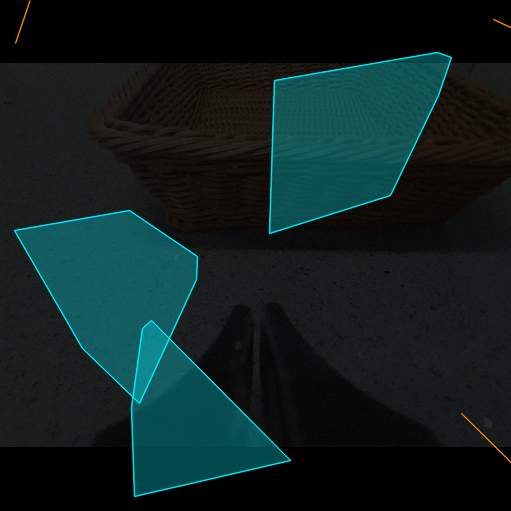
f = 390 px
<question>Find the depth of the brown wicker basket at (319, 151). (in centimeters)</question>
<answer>17.5 cm</answer>
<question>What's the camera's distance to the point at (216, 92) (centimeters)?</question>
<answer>44.0 cm</answer>
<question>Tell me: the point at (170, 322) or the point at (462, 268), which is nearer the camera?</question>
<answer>the point at (170, 322)</answer>
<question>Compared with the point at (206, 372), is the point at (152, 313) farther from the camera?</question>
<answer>yes</answer>
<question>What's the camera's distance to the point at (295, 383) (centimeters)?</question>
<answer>7.0 cm</answer>
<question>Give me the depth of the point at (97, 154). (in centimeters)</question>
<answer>32.4 cm</answer>
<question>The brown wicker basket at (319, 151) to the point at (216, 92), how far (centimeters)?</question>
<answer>30.1 cm</answer>
